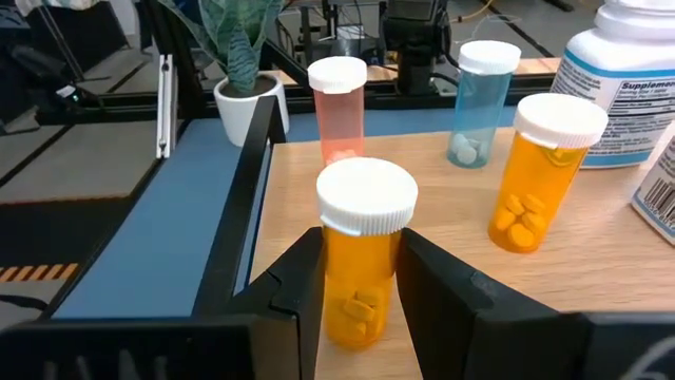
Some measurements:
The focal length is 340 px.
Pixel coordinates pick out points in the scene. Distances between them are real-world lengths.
Pixel <17, 224> lies at a distance from pixel <622, 36> of about 227.6 cm.
Of pixel <622, 36> and pixel <197, 362>, the more remote from the camera is pixel <622, 36>.
Out of pixel <17, 224> and pixel <640, 198>, closest to the camera is pixel <640, 198>.
